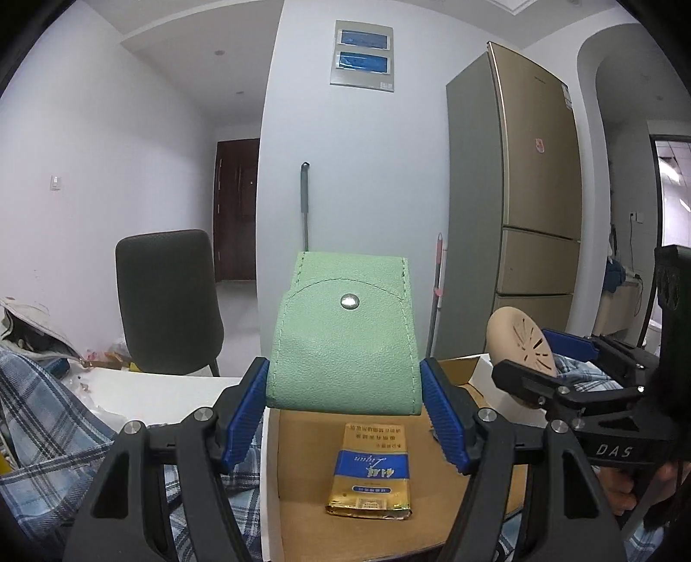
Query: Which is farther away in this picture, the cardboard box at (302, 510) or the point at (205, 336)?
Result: The point at (205, 336)
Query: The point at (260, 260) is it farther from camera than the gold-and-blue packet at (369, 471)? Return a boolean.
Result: True
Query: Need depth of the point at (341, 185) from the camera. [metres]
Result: Approx. 1.186 metres
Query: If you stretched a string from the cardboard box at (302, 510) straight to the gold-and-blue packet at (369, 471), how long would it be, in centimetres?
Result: Approx. 5.8 centimetres
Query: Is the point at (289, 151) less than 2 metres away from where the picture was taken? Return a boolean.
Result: True
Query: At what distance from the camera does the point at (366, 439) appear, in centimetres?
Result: Approx. 19.2 centimetres
